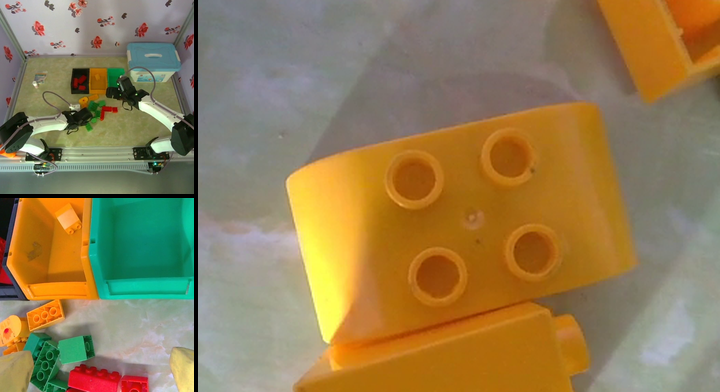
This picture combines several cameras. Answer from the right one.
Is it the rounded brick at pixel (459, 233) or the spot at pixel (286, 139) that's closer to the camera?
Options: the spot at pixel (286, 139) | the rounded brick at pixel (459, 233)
the rounded brick at pixel (459, 233)
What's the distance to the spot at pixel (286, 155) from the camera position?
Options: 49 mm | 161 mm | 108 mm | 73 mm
108 mm
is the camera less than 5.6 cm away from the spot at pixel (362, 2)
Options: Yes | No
No
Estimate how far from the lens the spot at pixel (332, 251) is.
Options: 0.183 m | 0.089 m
0.089 m
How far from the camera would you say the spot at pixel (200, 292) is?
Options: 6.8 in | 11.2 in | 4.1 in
4.1 in
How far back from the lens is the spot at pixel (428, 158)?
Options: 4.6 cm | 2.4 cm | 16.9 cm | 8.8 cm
8.8 cm
